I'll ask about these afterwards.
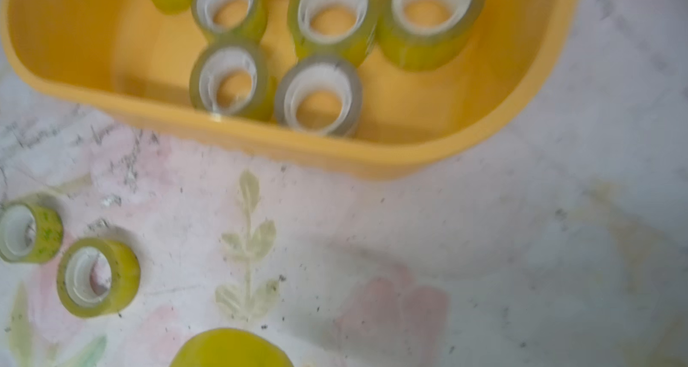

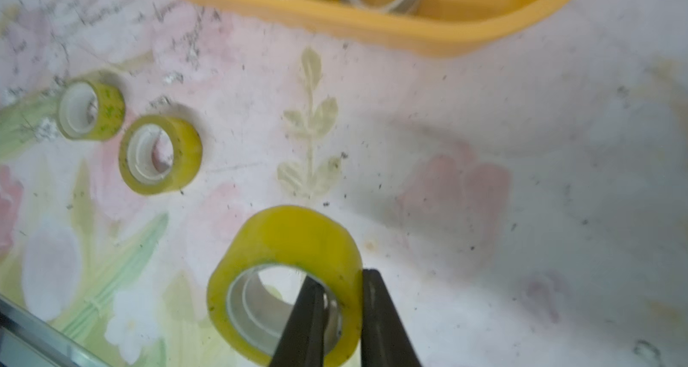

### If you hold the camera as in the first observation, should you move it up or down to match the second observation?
down

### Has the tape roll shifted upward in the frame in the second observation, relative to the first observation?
yes

